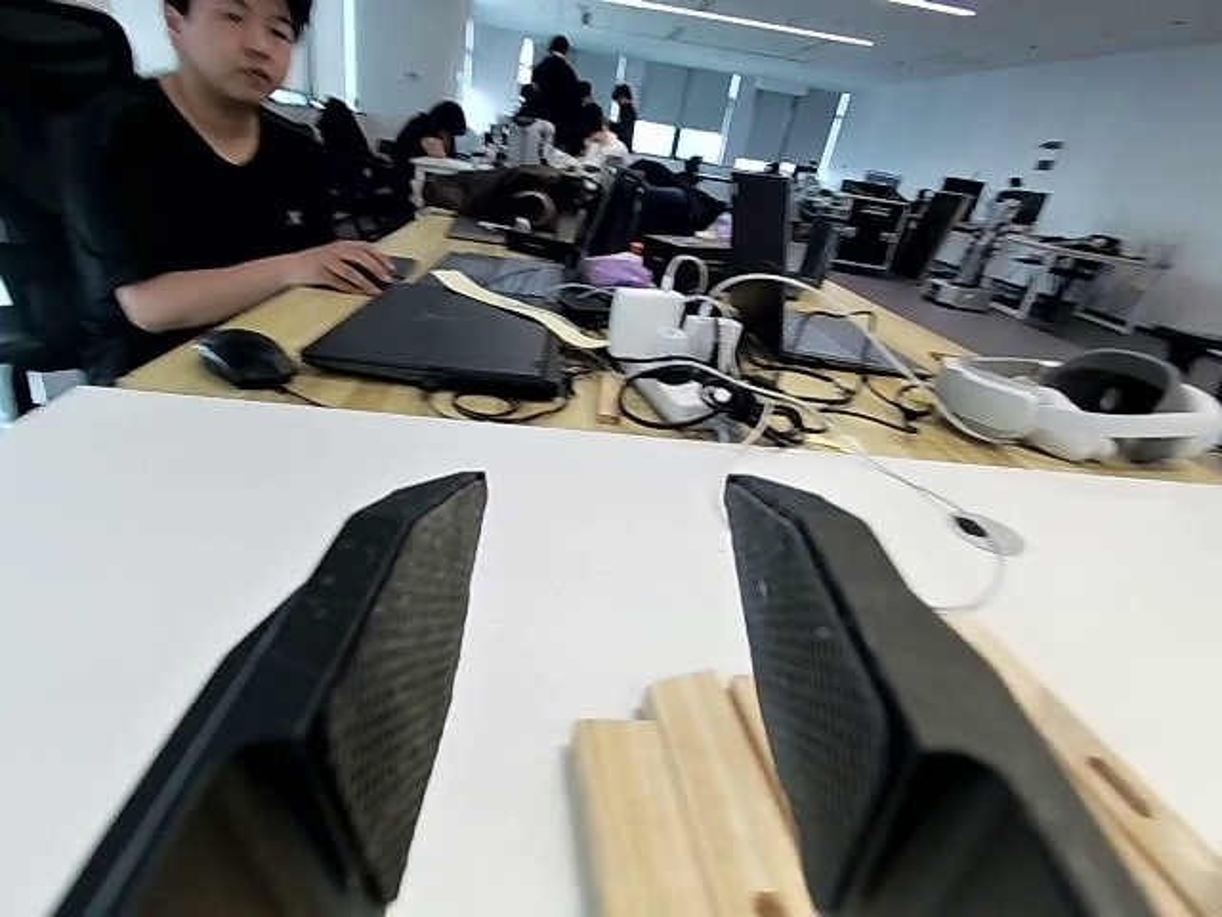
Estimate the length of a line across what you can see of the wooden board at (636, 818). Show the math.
True size: about 3.9 cm
Opposite edges: (584, 829), (681, 810)
Size in pixels = sqrt((681 - 584)^2 + (829 - 810)^2) = 99 px
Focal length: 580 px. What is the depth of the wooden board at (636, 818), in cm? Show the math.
Depth = focal length * true size / size in pixels = 580 * 3.9 / 99 = 22.8 cm
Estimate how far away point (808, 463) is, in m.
0.57
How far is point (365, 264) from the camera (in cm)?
91.8
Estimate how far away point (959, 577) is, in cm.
43.1
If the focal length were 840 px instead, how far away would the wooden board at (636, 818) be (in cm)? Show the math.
Depth = focal length * true size / size in pixels = 840 * 3.9 / 99 = 33.1 cm
